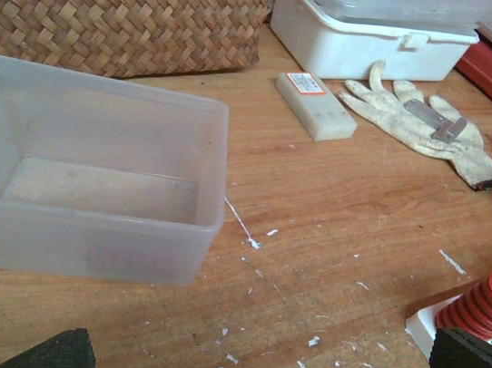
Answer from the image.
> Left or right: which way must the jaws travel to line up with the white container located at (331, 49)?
right
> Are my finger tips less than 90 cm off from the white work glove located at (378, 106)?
yes
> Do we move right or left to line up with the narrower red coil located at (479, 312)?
right
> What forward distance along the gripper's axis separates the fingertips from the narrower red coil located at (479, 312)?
8.9 cm
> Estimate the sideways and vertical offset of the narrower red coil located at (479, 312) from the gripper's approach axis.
12.5 cm to the right, 6.2 cm down
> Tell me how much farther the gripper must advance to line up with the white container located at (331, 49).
37.9 cm
